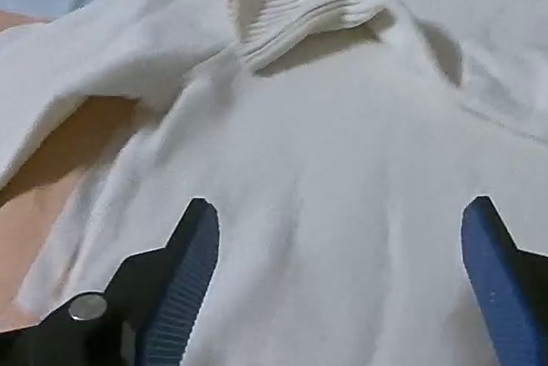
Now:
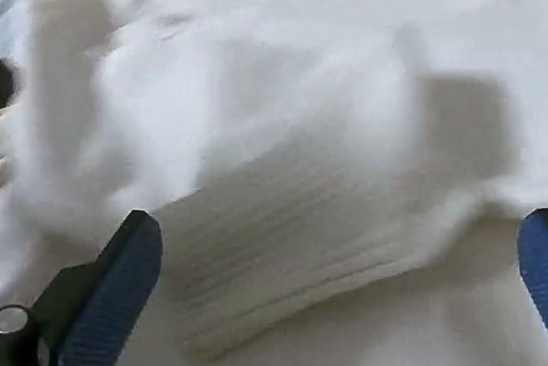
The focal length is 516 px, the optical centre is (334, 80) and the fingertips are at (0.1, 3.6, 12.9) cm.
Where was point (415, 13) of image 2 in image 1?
out of view
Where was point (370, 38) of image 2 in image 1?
[529, 11]
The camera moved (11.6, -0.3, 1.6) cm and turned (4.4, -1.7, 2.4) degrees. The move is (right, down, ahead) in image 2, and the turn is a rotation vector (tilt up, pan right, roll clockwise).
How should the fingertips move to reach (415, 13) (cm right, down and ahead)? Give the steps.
Same point in image 1: out of view, so can't triangulate
Estimated depth: about 30.5 cm
Right of the camera = (x - centre x) * depth / focal length = (415 - 334) * 30.5 / 516 = 4.8 cm
Down from the camera = (y - centre y) * depth / focal length = (13 - 80) * 30.5 / 516 = -4.0 cm
Offset = (right, down, depth) - fingertips = (4.8, -4.0, 30.5) - (0.1, 3.6, 12.9) = (4.7, -7.6, 17.6) cm
Between the fingers? no
